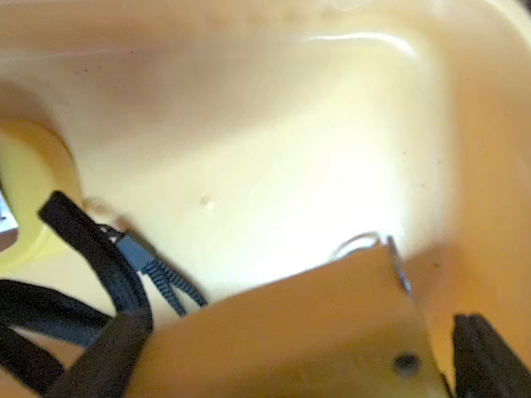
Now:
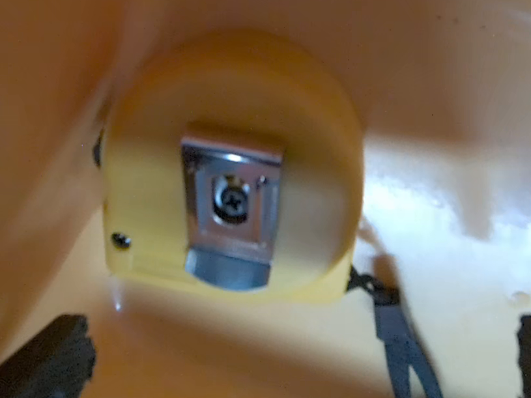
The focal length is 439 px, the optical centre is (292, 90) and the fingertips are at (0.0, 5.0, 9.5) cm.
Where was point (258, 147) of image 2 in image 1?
out of view
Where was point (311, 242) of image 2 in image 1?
[35, 203]
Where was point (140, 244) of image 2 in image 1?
out of view
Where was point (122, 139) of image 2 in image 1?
out of view
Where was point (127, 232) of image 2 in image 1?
out of view
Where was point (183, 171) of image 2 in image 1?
out of view
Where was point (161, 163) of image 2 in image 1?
out of view
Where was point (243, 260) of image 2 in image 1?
[0, 233]
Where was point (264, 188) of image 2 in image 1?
out of view
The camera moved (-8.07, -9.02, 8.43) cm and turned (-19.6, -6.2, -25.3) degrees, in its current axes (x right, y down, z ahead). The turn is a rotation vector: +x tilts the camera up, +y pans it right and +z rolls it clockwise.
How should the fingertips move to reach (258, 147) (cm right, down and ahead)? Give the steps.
In image 1: out of view, so can't triangulate
Estimated depth ≈ 8.3 cm
Right of the camera = (x - centre x) * depth / focal length = (258 - 292) * 8.3 / 439 = -0.6 cm
Down from the camera = (y - centre y) * depth / focal length = (147 - 90) * 8.3 / 439 = 1.1 cm
Offset = (right, down, depth) - fingertips = (-0.6, 1.1, 8.3) - (0.0, 5.0, 9.5) = (-0.6, -3.9, -1.2) cm
Between the fingers? no
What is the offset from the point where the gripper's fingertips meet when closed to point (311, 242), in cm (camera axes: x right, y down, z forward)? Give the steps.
In image 1: (35, 203)
Lens distortion: small
Without the rotation = (35, 203) rotated by (19.6, 6.2, 25.3) degrees = (101, -52)
Parallax in y = -52 - 242 = -294 px
Pixels from centre = -52 - 90 = -142 px
Depth = (focal length * move down - pixels from centre * move ahead) / parallax = (439 * (-9.02) - (-142) * 8.43) / (-294) = (-3959.78 - (-1197.06)) / (-294) = -2762.72 / (-294) = 9.4 cm
Right of the camera ≈ 0.4 cm
Down from the camera ≈ 3.0 cm
Offset = (right, down, depth) - fingertips = (0.4, 3.0, 9.4) - (0.0, 5.0, 9.5) = (0.4, -2.0, -0.1) cm
Between the fingers? no
